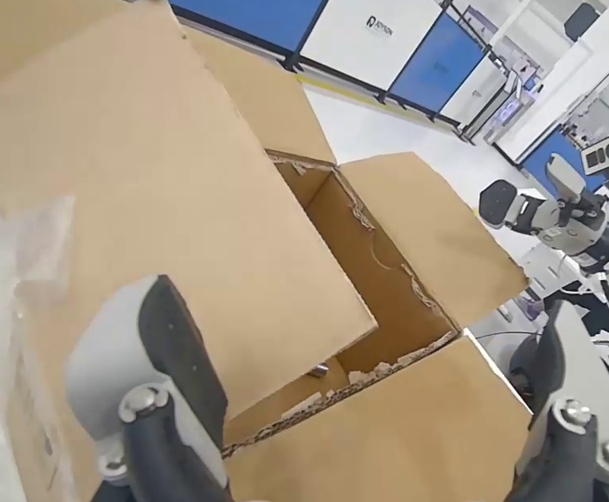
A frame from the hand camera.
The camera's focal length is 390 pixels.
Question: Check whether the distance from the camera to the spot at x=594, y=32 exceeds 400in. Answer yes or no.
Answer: no

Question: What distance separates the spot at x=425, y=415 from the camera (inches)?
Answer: 9.3in

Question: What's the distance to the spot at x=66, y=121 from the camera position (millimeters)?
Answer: 228mm

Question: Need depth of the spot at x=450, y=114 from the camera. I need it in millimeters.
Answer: 5561mm

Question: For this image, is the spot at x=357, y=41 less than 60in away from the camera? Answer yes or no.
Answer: no

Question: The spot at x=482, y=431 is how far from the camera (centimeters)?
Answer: 25.1cm

